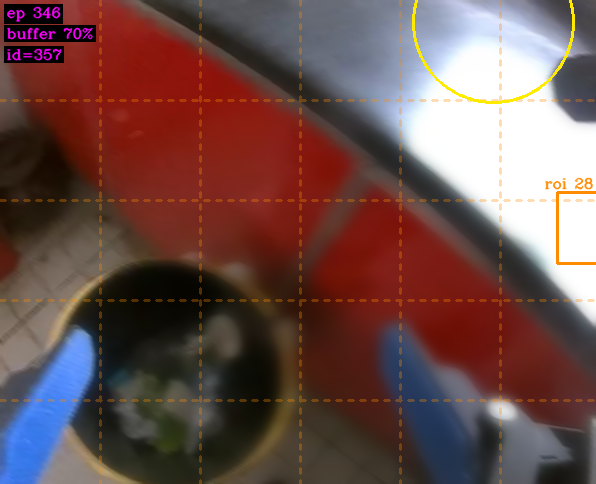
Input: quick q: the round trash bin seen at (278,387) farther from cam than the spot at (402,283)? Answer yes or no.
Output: Yes
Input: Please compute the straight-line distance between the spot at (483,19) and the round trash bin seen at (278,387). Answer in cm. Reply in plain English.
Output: 40.4 centimeters
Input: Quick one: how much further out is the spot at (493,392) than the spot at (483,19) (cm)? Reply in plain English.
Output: Roughly 6.1 centimeters farther from the camera.
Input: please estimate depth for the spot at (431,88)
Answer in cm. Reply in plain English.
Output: That's 23.0 centimeters.
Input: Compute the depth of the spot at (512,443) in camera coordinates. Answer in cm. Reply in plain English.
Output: 6.4 centimeters or so.
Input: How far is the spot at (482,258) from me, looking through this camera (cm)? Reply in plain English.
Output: That's 22.3 centimeters.
